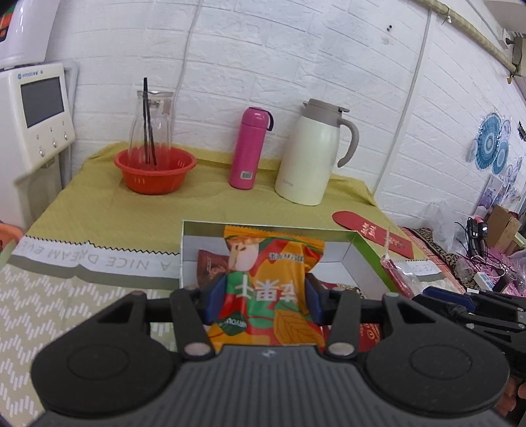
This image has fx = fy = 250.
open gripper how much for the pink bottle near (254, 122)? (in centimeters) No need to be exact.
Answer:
6 cm
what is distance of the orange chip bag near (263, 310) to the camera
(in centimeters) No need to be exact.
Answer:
13 cm
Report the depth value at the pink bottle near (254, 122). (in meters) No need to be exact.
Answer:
0.52 m
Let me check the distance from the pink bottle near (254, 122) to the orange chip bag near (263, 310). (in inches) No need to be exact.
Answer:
19 in
